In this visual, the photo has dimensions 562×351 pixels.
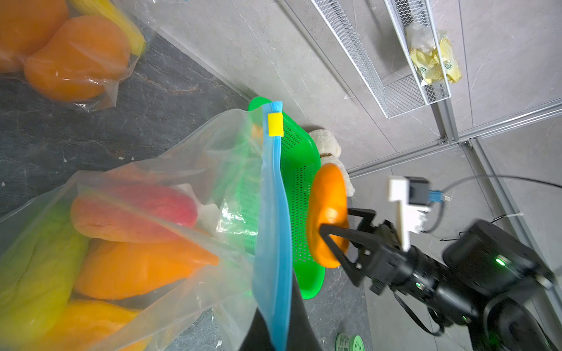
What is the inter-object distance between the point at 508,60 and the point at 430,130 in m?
0.27

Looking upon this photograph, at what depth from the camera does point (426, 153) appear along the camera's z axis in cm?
80.3

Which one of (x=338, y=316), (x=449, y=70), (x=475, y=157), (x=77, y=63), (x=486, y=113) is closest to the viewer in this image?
(x=77, y=63)

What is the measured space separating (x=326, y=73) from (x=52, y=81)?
51.2 cm

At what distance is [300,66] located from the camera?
51.2 cm

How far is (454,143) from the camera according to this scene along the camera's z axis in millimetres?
740

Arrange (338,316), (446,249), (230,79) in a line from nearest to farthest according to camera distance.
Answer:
(446,249) < (230,79) < (338,316)

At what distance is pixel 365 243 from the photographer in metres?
0.24

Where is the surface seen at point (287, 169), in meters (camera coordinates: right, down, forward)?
(0.023, 0.004, 0.600)

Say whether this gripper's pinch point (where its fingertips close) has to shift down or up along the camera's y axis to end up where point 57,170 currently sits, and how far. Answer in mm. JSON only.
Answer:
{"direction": "up", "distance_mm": 46}

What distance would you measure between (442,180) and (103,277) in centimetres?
98.1

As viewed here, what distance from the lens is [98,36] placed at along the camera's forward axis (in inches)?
9.73

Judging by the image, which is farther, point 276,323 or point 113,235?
point 113,235

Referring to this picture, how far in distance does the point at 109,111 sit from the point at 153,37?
18.7cm

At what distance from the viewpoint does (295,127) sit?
0.52 meters

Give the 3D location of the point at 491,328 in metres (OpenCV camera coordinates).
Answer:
(0.232, 0.166, 0.216)

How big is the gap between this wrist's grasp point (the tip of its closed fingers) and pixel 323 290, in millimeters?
559

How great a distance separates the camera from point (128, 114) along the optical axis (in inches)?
12.73

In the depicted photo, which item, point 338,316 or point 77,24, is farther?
point 338,316

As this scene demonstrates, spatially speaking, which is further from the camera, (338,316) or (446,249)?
(338,316)

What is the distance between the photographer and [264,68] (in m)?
0.52

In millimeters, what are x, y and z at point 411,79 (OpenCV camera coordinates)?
(327, -206, 489)

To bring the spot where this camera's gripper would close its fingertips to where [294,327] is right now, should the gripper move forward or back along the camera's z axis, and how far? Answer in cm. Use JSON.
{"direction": "back", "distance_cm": 3.4}

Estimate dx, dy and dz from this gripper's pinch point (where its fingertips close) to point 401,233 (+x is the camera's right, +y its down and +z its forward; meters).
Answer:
(0.149, 0.026, 0.146)

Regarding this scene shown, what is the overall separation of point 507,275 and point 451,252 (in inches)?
1.81

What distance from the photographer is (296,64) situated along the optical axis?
20.00 inches

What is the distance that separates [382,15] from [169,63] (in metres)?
0.46
